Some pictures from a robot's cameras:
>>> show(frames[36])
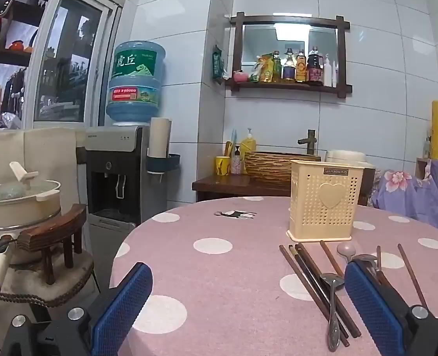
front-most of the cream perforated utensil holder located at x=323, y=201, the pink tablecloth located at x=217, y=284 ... The pink tablecloth
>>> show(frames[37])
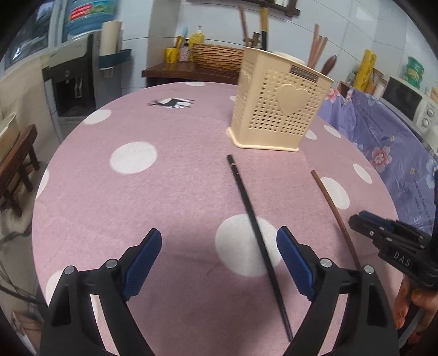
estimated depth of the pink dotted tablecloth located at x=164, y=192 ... 18.3 centimeters
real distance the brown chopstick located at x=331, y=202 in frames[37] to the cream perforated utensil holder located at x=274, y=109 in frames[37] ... 16.4 centimeters
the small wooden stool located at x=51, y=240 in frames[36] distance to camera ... 39.7 centimeters
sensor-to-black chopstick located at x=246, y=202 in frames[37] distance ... 18.9 centimeters
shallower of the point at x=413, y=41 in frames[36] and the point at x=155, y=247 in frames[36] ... The point at x=155, y=247 in frames[36]
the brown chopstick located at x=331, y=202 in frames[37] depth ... 21.2 centimeters
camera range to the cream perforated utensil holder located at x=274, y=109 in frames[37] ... 22.0 centimeters
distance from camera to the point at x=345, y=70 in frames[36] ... 121.6 centimeters
